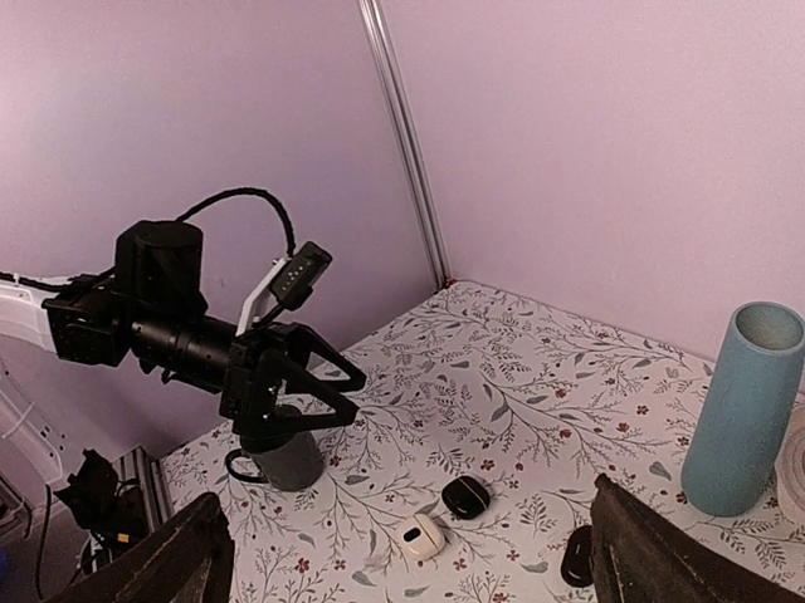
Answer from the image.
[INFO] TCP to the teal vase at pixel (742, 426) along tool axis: 0.130 metres.
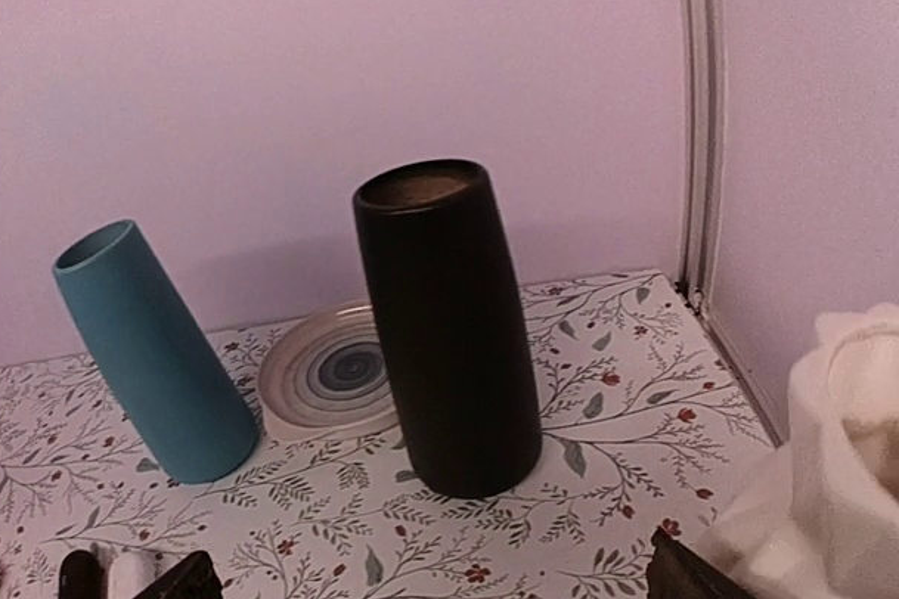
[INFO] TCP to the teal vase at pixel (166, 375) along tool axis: 0.217 metres.
